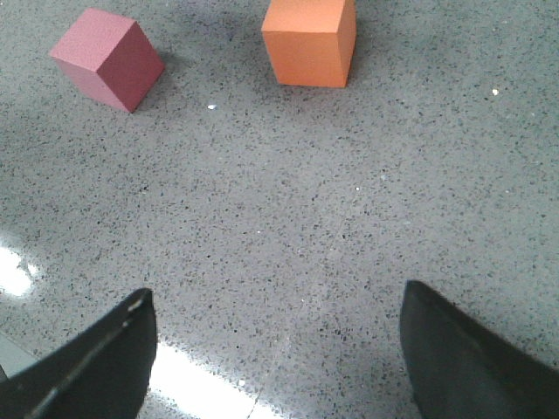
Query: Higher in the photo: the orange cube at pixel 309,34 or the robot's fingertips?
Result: The orange cube at pixel 309,34.
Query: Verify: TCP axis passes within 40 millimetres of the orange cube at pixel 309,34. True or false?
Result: False.
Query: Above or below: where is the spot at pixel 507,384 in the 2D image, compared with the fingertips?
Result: Below.
